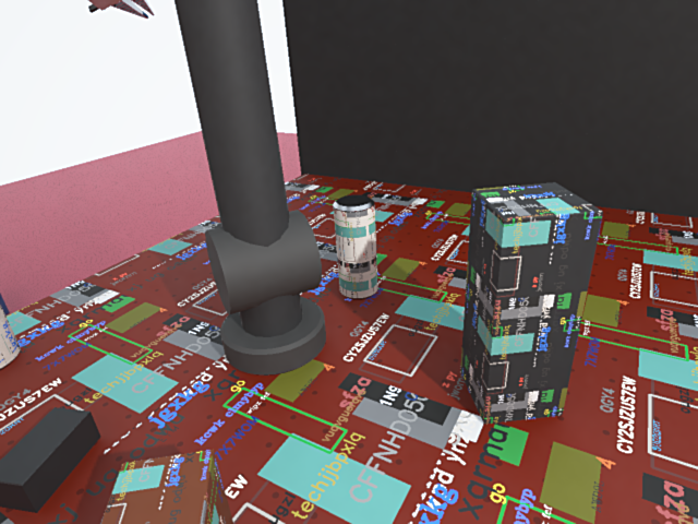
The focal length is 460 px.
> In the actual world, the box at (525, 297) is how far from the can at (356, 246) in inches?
10.4 inches
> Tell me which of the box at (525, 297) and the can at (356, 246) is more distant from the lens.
the can
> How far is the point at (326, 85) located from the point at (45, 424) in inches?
34.4 inches
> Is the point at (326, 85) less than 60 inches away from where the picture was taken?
yes
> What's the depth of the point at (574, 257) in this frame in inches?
13.8 inches
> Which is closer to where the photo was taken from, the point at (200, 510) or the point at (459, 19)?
the point at (200, 510)
